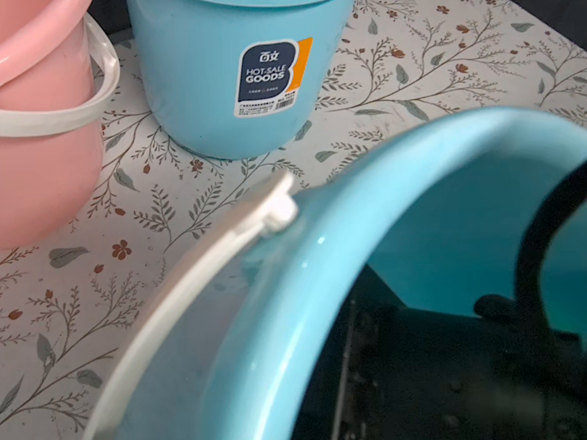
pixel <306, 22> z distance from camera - 0.288 metres
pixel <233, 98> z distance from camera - 0.324 metres
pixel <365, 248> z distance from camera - 0.079 metres
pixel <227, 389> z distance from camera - 0.065 metres
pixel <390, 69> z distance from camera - 0.517 metres
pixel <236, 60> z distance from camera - 0.294 metres
